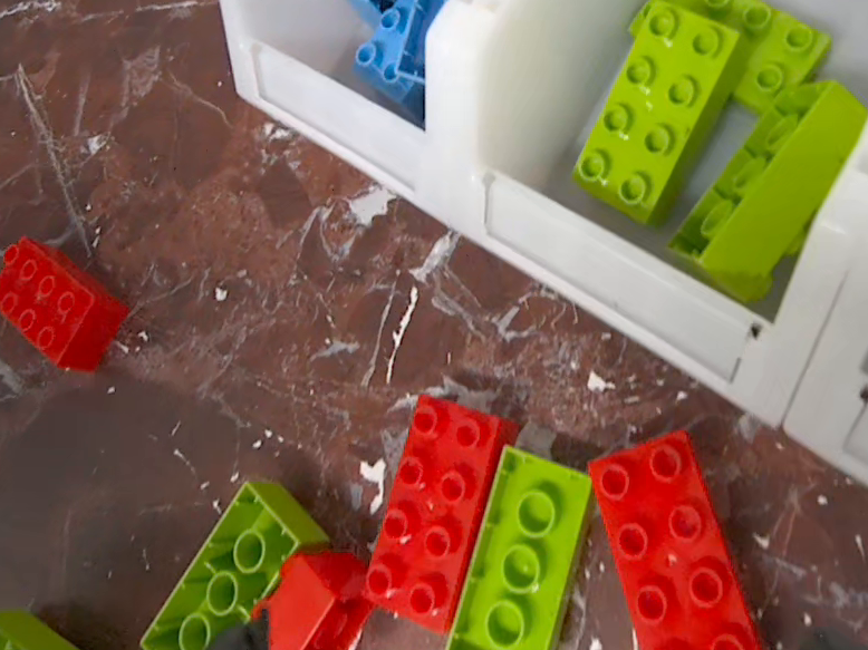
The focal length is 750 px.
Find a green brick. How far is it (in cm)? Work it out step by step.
Location: (514, 599)
Endpoints: (472, 562), (568, 590)
Span in pixels = √((568 - 472)² + (590 - 562)²) = 100 px
Physical span ≈ 3.2 cm
Depth = focal length × physical span / span in pixels = 750 × 3.2 / 100 = 24.0 cm
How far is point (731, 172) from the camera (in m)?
0.244
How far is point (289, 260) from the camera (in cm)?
31.8
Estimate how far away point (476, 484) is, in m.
0.241
